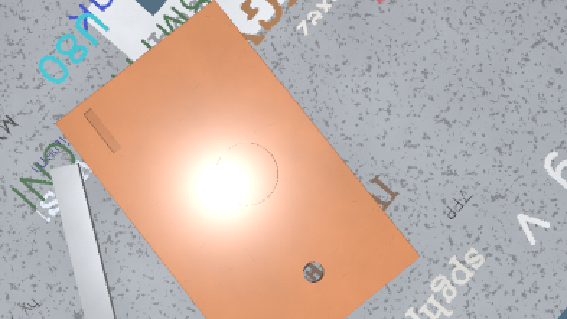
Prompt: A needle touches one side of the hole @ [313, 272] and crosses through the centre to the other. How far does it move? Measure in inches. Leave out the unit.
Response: 0.5

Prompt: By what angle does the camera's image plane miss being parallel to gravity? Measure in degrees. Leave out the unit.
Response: 85

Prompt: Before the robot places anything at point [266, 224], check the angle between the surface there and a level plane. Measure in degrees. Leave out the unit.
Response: 0

